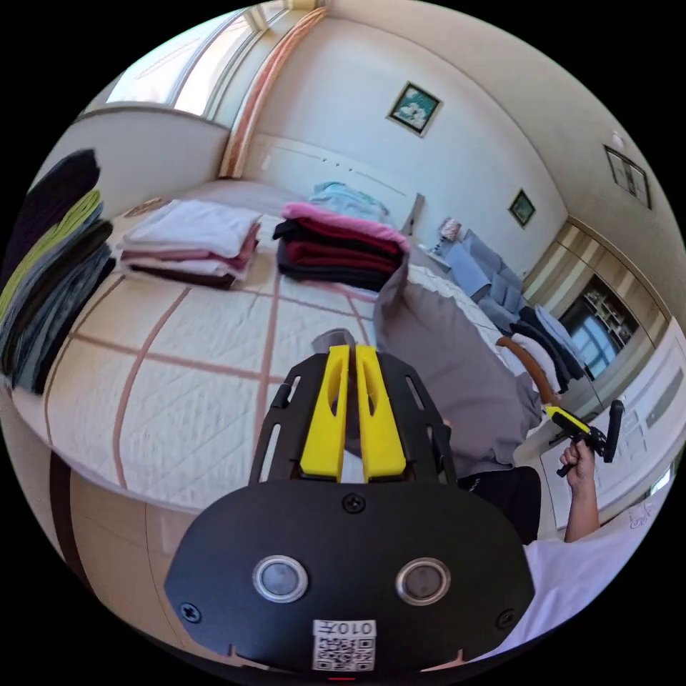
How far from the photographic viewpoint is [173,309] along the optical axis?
289mm

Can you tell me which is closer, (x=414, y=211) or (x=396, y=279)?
(x=396, y=279)

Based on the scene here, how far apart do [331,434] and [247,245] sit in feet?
1.561

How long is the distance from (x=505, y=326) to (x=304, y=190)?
3217 millimetres

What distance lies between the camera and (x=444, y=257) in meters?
2.455

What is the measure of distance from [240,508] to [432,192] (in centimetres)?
300.6

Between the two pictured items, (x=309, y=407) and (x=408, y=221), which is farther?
(x=408, y=221)

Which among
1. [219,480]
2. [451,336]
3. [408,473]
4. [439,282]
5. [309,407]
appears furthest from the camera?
[439,282]

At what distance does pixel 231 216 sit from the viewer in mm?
395

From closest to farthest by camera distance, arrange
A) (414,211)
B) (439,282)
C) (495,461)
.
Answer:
(495,461) < (439,282) < (414,211)

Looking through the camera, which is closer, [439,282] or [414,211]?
[439,282]

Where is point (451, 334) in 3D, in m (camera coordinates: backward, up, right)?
(-0.659, 0.057, 0.377)

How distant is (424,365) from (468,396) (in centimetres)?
14.8

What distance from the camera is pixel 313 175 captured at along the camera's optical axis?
1.664m

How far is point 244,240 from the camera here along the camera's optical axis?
37.9 cm

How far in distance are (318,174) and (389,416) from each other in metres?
2.516

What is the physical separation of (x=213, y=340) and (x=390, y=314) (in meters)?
0.447

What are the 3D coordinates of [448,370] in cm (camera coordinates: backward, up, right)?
(-47.9, -5.3, 26.6)

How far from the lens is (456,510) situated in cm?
4.2

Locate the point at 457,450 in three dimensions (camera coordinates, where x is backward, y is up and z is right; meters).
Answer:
(-0.346, -0.207, 0.231)

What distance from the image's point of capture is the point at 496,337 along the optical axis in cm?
93.1

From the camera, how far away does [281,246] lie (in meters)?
0.489

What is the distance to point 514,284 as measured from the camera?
2.665 m
